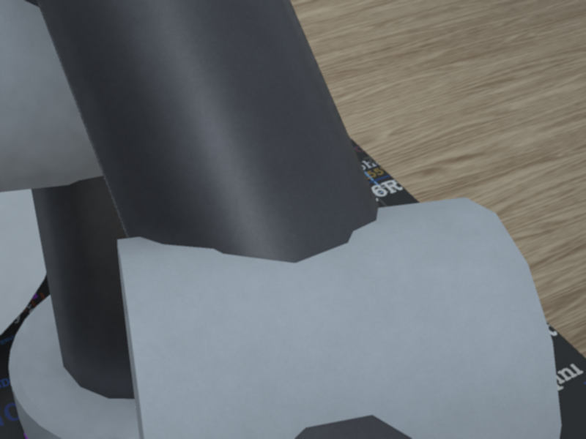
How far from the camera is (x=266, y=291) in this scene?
0.739 feet

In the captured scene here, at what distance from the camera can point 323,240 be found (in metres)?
0.24

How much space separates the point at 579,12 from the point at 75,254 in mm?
2623

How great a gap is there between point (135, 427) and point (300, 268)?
0.22 meters

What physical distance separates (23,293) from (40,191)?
152 millimetres

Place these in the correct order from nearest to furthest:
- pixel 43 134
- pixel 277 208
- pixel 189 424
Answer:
pixel 189 424, pixel 277 208, pixel 43 134

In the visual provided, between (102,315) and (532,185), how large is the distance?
5.921 ft

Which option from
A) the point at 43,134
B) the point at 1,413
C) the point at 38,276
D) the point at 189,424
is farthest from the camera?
the point at 38,276

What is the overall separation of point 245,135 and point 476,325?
0.249 feet

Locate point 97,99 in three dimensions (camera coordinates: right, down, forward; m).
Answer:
(-0.054, -0.033, 0.255)

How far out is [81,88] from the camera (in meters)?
0.26

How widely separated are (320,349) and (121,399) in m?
0.24

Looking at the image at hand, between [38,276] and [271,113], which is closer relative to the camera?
[271,113]

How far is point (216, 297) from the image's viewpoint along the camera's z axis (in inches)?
8.79

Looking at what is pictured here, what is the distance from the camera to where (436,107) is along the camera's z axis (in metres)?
2.32

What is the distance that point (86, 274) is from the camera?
1.264 ft

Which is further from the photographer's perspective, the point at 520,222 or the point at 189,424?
the point at 520,222

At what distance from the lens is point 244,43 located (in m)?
0.25

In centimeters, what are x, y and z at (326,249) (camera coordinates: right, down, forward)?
(0.9, 0.8, 23.8)

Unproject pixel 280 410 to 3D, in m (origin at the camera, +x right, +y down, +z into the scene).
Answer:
(-0.003, 0.044, 0.215)

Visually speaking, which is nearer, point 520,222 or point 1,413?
point 1,413

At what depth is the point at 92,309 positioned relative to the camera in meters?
0.40

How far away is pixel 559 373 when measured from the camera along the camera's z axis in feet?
1.66
